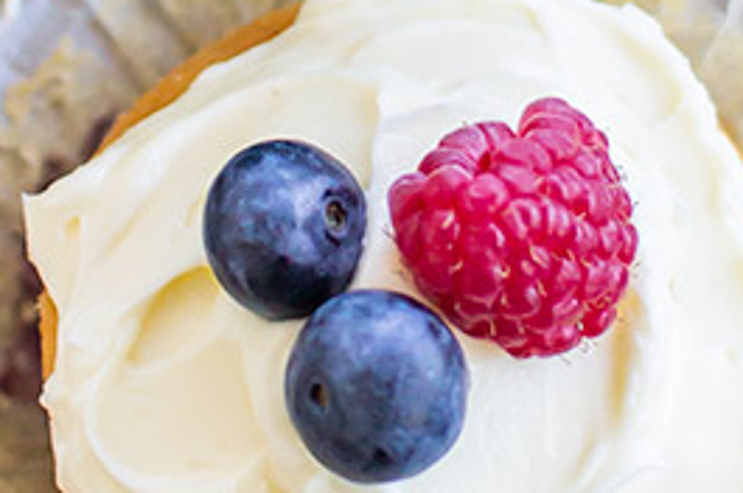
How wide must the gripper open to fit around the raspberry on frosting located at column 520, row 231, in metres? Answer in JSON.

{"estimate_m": 0.019}

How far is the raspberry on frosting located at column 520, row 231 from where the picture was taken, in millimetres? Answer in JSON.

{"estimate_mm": 277}

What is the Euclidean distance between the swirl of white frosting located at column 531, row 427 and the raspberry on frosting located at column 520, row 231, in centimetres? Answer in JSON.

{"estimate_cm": 2.3}

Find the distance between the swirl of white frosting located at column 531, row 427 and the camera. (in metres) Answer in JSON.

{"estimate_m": 0.293}

